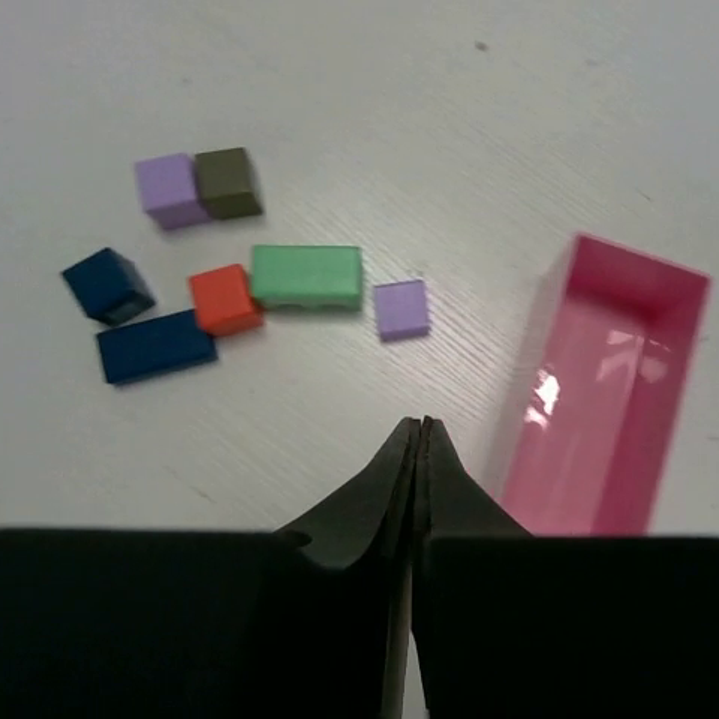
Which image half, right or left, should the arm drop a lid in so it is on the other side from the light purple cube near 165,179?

right

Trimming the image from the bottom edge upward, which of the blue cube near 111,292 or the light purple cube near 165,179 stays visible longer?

the light purple cube

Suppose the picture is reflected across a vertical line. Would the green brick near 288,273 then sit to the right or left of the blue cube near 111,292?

left

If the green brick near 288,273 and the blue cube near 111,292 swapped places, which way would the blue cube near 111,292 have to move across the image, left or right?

right

